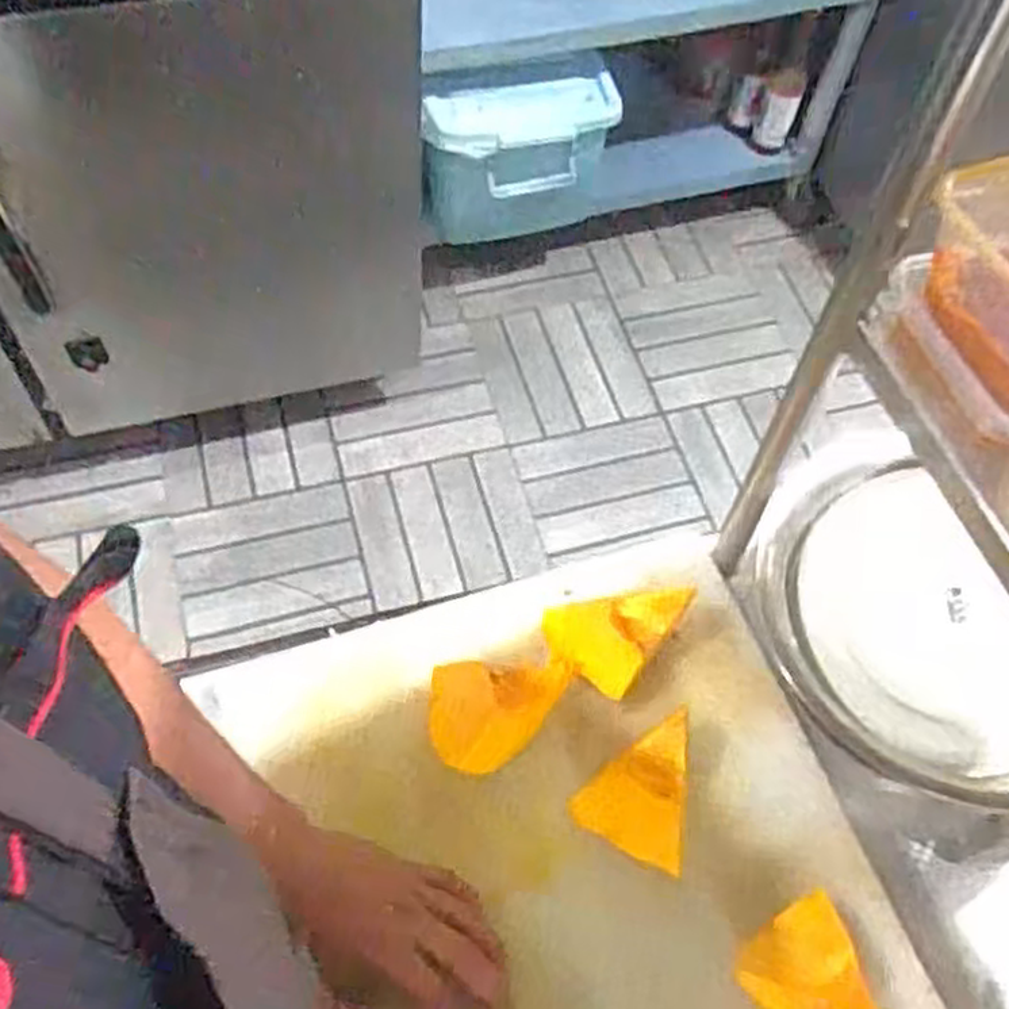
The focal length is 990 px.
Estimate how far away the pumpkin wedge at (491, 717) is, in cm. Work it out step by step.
Edge pixels: (430, 681), (570, 681)
Physical size: about 9.8 cm
Apparent size = 570 - 430 = 140 px
Depth = focal length * physical size / apparent size = 990 * 9.8 / 140 = 69.3 cm
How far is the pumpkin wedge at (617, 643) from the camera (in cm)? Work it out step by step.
Edge pixels: (542, 616), (682, 616)
Physical size: about 10.6 cm
Apparent size = 682 - 542 = 140 px
Depth = focal length * physical size / apparent size = 990 * 10.6 / 140 = 75.0 cm
